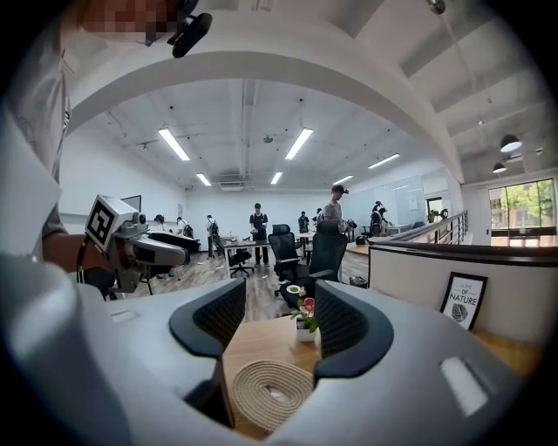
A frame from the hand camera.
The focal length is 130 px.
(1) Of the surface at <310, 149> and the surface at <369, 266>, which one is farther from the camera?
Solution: The surface at <310, 149>
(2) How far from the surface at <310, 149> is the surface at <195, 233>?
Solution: 5.90 metres
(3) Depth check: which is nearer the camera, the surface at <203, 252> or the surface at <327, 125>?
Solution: The surface at <327, 125>
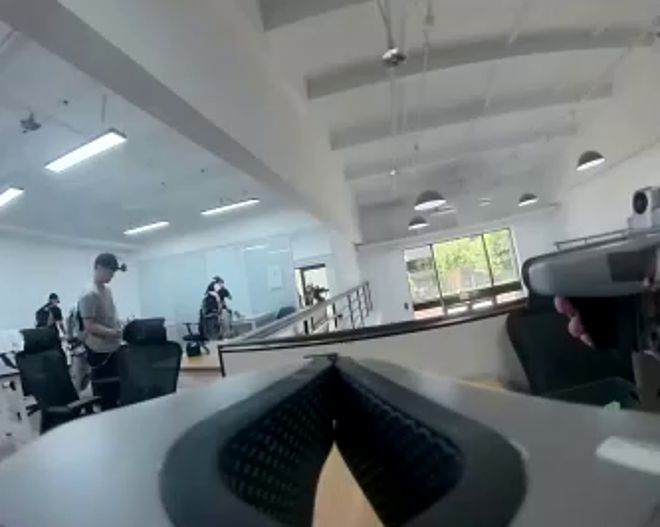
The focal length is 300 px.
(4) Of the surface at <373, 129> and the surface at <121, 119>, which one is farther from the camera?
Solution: The surface at <373, 129>
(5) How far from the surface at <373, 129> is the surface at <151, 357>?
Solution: 4.88 metres
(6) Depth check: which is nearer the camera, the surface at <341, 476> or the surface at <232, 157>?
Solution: The surface at <341, 476>
